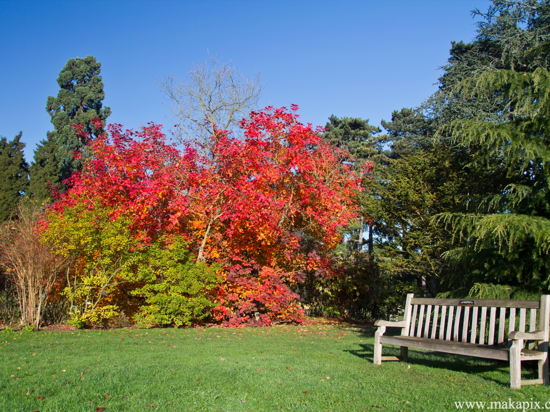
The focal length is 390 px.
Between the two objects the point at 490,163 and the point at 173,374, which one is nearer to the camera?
the point at 173,374

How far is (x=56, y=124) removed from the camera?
2736 cm

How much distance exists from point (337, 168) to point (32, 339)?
8413 millimetres

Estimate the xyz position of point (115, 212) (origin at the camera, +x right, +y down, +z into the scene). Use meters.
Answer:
(-3.76, 0.15, 9.09)

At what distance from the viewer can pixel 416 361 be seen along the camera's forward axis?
574 cm

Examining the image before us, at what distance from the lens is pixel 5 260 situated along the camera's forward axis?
28.0ft

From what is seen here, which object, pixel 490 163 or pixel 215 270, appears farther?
pixel 215 270

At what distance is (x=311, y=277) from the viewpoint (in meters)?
12.7

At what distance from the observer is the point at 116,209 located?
30.4ft

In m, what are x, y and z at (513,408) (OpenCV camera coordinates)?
(1.99, 1.69, 3.27)

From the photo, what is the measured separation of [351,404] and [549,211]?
4193 millimetres

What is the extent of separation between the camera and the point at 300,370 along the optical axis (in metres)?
4.78

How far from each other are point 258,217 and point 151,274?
2.88m

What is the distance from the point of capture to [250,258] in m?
10.9

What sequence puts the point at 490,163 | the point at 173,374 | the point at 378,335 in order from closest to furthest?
the point at 173,374
the point at 378,335
the point at 490,163

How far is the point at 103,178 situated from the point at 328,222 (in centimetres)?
608

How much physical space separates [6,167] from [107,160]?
1954 centimetres

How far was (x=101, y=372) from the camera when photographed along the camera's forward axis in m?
4.28

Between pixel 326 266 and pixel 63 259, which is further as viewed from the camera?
pixel 326 266

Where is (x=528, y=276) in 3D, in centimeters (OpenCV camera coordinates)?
(351, 98, 544)

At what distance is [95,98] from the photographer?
1139 inches

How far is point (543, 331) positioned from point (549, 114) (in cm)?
303

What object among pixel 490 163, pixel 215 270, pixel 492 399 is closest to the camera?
pixel 492 399
